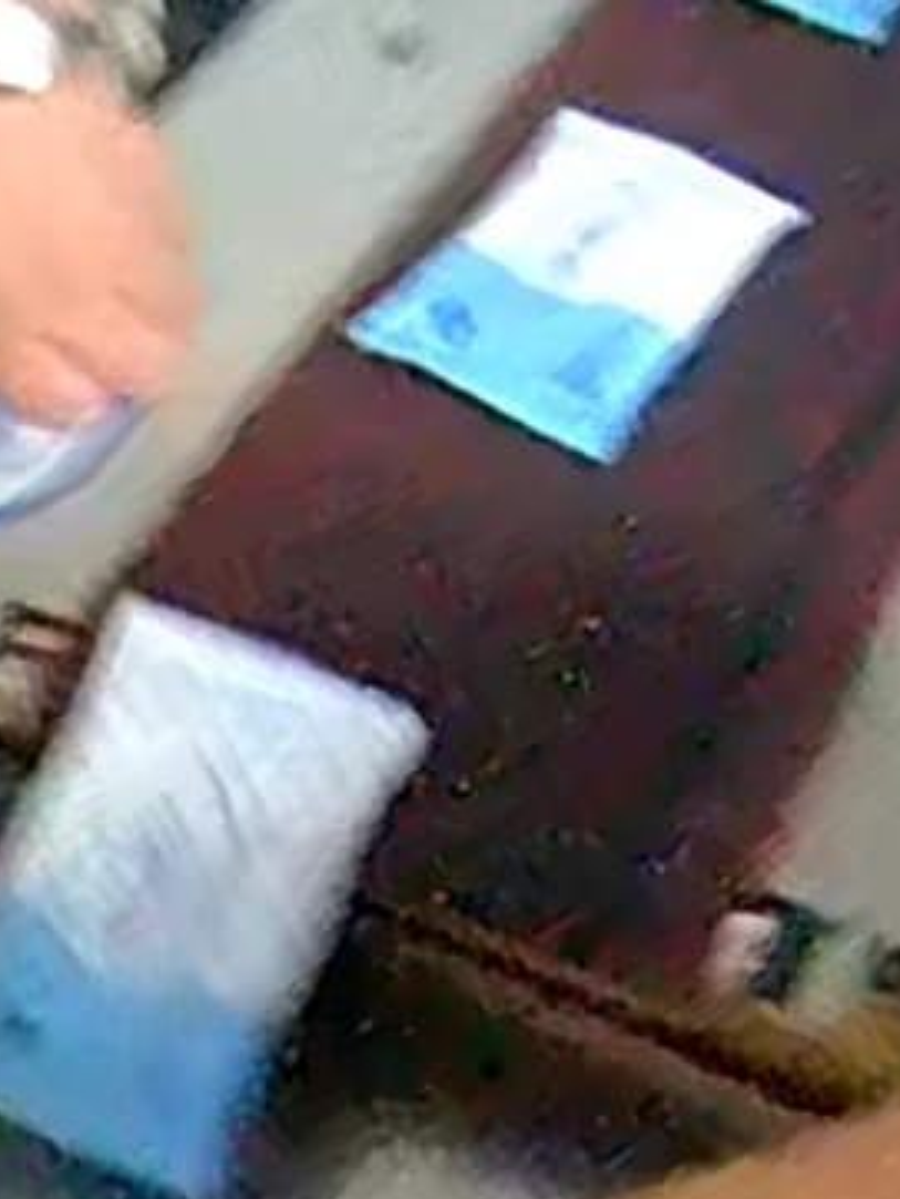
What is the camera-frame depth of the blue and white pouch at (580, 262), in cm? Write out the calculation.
Opposite edges: (346, 338), (811, 220)
True size across the line of sight ~ 15.4 cm
Apparent size = sqrt((811 - 346)**2 + (338 - 220)**2) = 480 px
Focal length ~ 2240 px
Distance from the camera = focal length * true size / apparent size = 2240 * 15.4 / 480 = 71.9 cm
